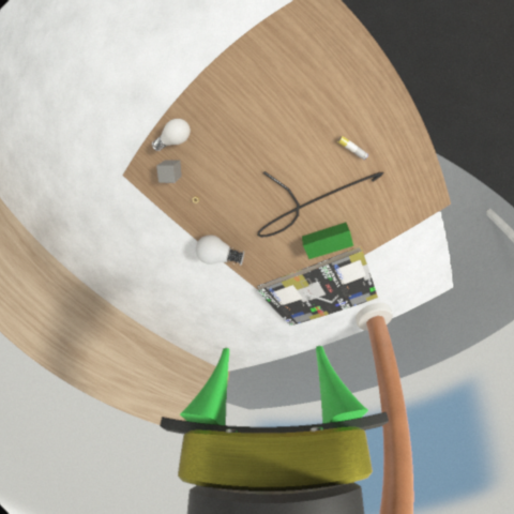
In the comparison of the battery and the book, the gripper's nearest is the battery.
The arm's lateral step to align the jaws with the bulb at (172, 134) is 11.7 cm to the left.
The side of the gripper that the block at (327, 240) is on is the right.
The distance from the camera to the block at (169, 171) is 27.1 cm.
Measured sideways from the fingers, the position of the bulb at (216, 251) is 8.0 cm to the left.
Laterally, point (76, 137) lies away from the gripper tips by 32.4 cm to the left.
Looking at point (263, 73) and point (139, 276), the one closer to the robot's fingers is point (263, 73).
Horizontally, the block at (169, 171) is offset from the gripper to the left.
